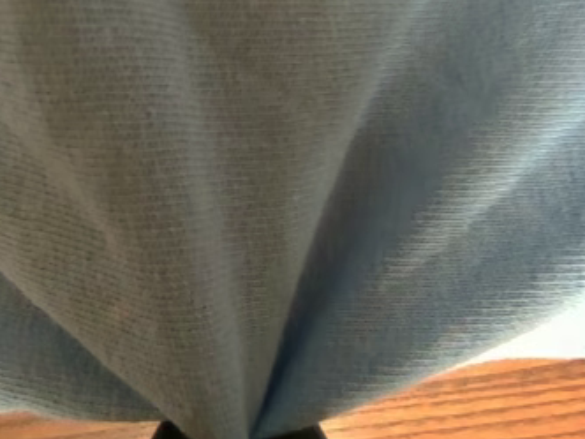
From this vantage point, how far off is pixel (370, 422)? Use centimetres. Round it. 16 cm.
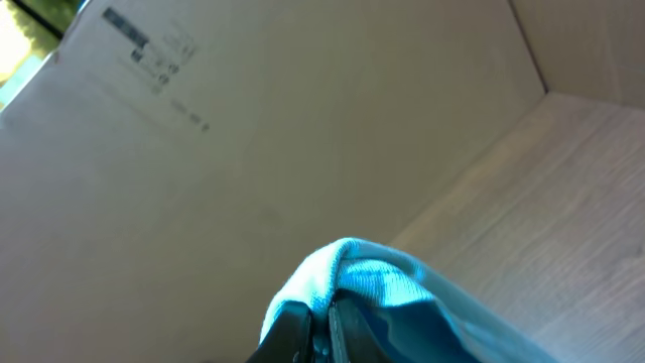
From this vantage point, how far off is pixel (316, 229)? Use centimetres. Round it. 77 cm.
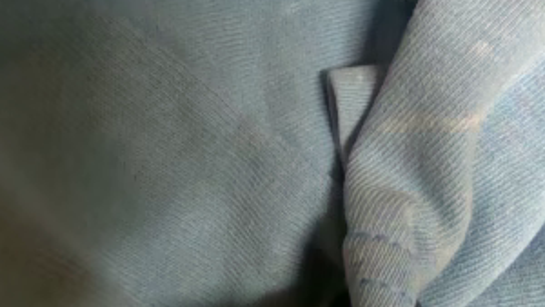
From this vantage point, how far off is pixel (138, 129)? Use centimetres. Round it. 10 cm.
